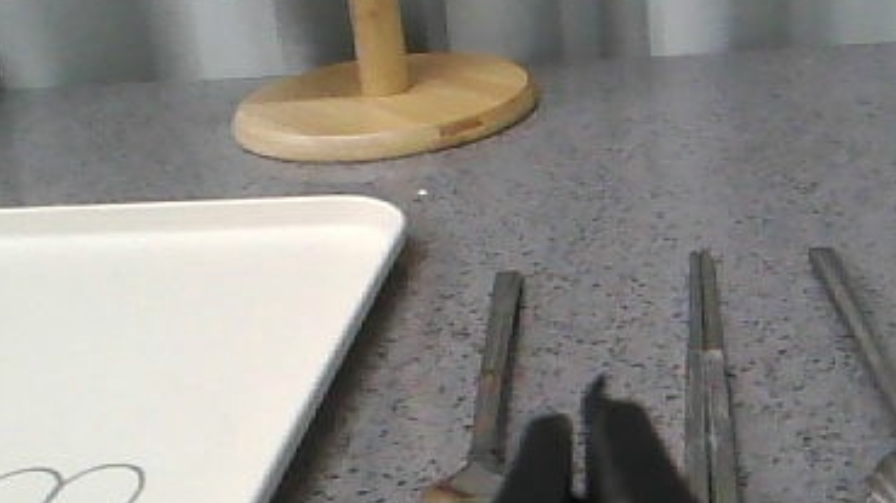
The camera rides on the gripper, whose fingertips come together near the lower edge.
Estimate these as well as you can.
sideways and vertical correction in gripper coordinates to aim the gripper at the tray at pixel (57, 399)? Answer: left: 154mm, down: 116mm
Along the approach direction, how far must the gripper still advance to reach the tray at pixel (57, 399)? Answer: roughly 208mm
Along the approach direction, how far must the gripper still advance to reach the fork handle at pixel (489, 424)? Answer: roughly 179mm
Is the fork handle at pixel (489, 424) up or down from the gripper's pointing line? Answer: down
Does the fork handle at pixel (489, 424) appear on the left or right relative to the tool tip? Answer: left
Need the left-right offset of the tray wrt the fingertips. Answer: left: 154mm
